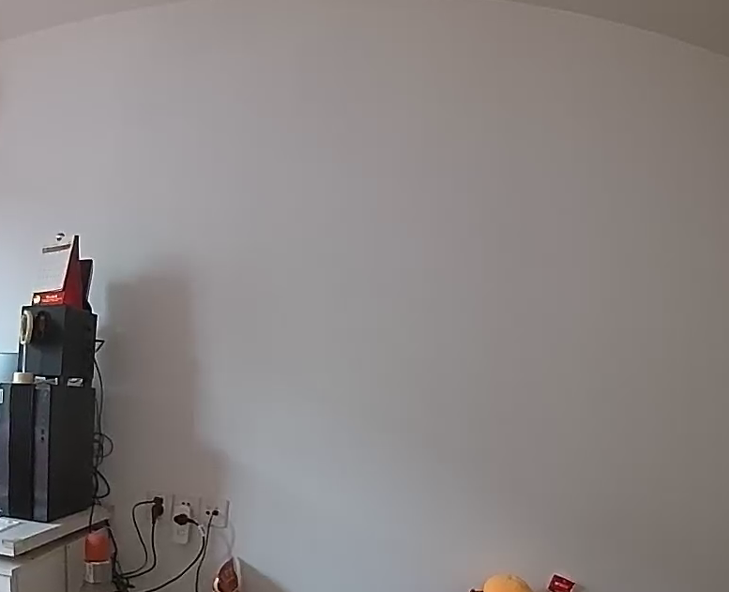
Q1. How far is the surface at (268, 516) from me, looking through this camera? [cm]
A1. about 156.0 centimetres

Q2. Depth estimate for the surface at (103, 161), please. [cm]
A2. about 182.9 centimetres

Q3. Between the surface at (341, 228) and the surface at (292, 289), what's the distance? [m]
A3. about 0.241 metres

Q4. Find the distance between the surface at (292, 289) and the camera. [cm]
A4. about 171.3 centimetres

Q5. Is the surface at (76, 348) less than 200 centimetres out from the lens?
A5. yes

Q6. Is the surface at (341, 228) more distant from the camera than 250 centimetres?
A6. no

